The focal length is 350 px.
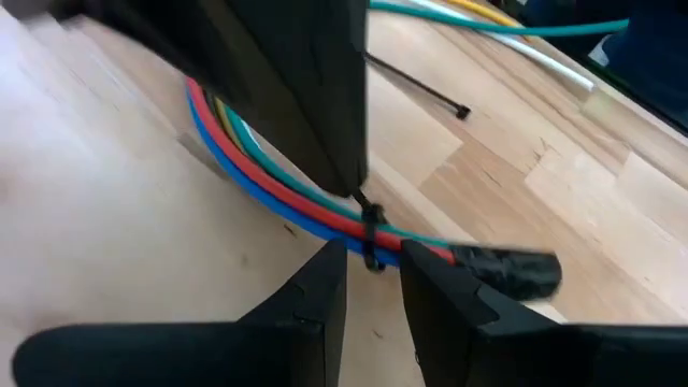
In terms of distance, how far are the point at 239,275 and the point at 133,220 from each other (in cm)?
4.1

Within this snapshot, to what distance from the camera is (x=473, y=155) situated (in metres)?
0.175

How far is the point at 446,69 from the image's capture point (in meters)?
0.205

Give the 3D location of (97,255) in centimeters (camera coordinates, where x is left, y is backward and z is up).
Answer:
(8.0, -11.0, -1.9)

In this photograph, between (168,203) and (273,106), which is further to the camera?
(168,203)

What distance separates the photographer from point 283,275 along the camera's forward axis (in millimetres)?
121

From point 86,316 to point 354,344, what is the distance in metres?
0.081

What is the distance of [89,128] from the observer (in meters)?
0.131

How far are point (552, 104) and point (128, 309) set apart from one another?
0.794 feet

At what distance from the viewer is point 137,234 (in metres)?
0.116

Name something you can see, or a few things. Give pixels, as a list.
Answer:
- zip tie [370,232]
- cables [269,171]

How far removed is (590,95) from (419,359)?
23.1cm

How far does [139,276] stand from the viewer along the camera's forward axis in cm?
11.0

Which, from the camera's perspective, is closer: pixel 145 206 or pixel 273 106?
pixel 273 106

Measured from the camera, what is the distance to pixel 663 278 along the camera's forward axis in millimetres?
168

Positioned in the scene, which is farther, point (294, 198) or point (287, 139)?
point (294, 198)

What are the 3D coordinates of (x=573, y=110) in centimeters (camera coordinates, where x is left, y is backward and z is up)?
(-14.4, -21.9, 5.5)

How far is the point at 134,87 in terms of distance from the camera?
0.478 feet
